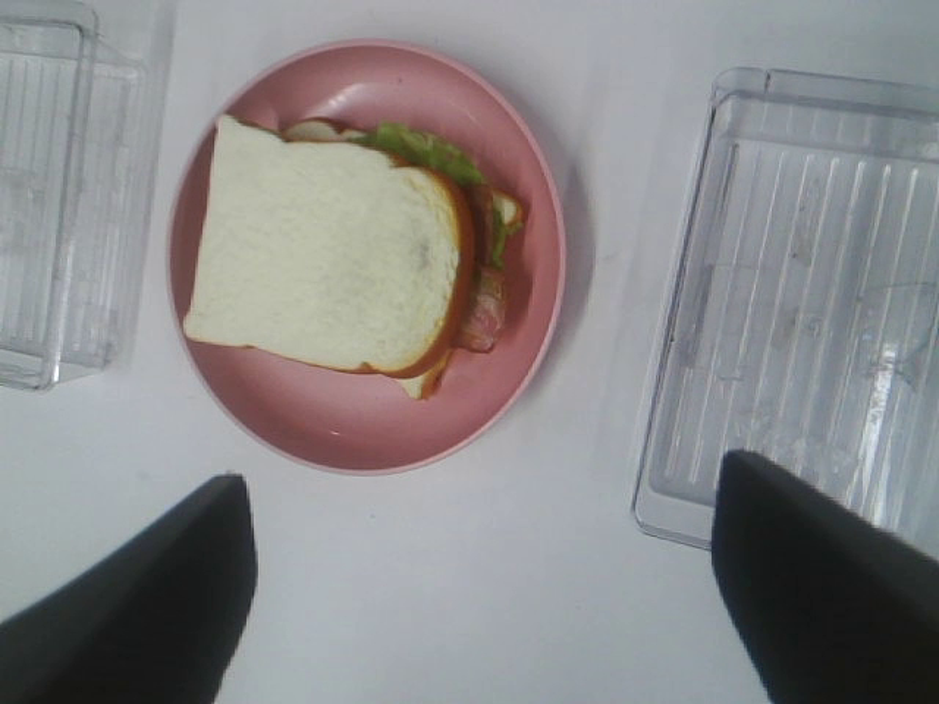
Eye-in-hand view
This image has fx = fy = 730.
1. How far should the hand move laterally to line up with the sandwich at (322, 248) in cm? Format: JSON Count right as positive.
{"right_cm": -6.8}
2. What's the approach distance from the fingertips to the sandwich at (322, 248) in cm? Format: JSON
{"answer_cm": 23.6}
